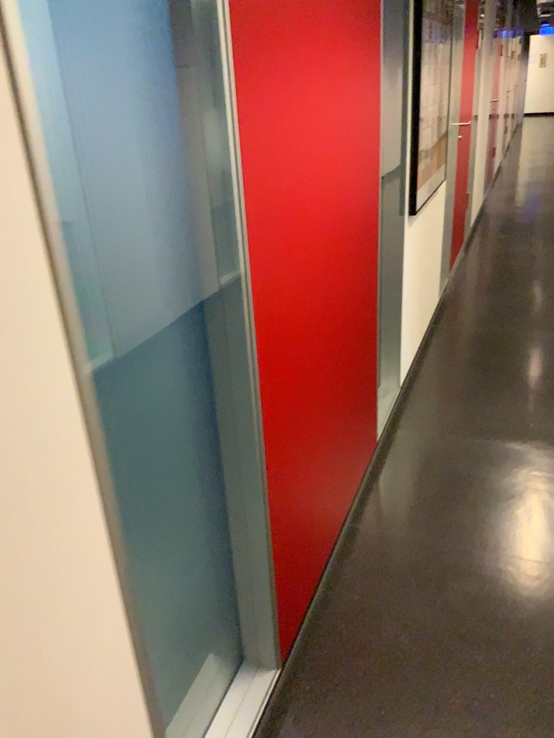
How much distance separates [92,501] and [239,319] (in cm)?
48

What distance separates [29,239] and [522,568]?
1.76 metres

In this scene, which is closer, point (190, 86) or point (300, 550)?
point (190, 86)

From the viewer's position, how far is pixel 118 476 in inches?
36.1

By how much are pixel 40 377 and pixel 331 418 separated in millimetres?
1203

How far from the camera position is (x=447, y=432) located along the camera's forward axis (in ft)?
8.48

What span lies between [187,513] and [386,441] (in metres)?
1.48

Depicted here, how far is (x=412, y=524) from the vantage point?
206 centimetres

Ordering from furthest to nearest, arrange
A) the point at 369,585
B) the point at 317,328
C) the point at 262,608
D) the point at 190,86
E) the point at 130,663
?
1. the point at 369,585
2. the point at 317,328
3. the point at 262,608
4. the point at 190,86
5. the point at 130,663

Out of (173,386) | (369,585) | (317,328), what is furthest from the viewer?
(369,585)

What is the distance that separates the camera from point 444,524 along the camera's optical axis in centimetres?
205

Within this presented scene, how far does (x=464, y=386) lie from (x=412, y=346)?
13.6 inches

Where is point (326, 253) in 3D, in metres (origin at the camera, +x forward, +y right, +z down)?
(1.57, 0.13, -0.27)

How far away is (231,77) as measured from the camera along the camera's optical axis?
0.97 metres

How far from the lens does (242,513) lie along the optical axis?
1.30 meters

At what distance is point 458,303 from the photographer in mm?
4098

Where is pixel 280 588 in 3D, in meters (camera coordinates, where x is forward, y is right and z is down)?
(1.46, 0.01, 0.54)

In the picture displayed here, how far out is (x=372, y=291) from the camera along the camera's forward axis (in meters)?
2.13

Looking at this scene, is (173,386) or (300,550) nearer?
(173,386)

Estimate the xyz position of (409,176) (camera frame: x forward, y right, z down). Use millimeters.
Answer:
(2535, 551, -762)

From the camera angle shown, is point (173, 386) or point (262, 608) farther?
point (262, 608)

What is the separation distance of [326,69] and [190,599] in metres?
1.19

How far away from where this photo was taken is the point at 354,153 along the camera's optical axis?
1740 millimetres
